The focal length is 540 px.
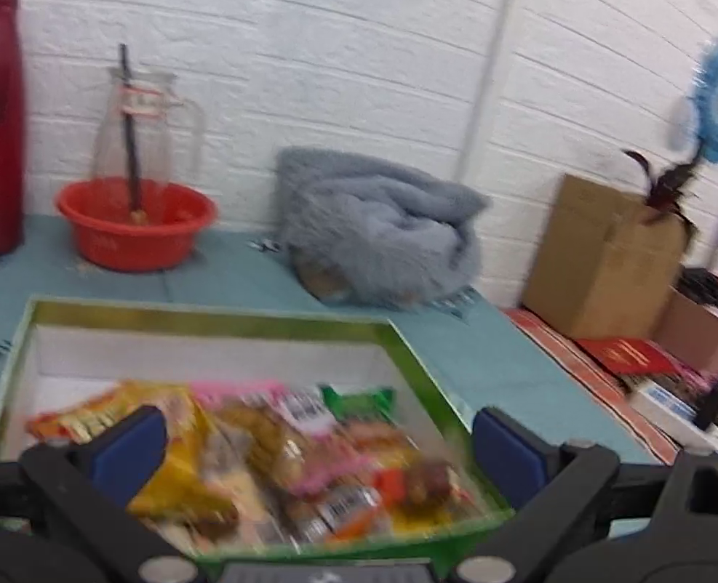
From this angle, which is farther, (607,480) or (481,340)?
(481,340)

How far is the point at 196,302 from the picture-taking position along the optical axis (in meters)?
0.53

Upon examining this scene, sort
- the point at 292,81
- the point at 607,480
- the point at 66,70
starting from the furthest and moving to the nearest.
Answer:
the point at 292,81 > the point at 66,70 > the point at 607,480

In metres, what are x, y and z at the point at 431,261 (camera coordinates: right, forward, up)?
(0.084, 0.620, 0.035)

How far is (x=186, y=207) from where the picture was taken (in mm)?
620

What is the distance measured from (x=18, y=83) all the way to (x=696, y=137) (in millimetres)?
1216

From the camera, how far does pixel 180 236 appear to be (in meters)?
0.54

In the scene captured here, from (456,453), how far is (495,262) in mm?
633

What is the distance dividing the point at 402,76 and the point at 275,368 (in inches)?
18.75

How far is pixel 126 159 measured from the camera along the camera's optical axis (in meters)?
0.55

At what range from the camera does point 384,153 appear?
0.75 meters

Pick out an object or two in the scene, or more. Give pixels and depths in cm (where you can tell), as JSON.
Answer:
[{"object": "orange basin", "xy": [132, 232], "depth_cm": 49.4}, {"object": "green box", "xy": [212, 317], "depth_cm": 37.8}, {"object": "grey fluffy cloth", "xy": [379, 228], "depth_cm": 60.7}, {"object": "glass jug", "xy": [142, 126]}]

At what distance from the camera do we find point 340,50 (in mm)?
659

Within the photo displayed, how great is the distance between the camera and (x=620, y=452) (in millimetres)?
457

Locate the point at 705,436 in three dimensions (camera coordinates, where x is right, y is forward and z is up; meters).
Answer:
(0.482, 0.621, -0.201)

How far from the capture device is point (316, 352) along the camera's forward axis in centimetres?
42.4

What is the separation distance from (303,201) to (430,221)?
156 mm

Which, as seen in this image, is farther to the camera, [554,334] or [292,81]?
[554,334]
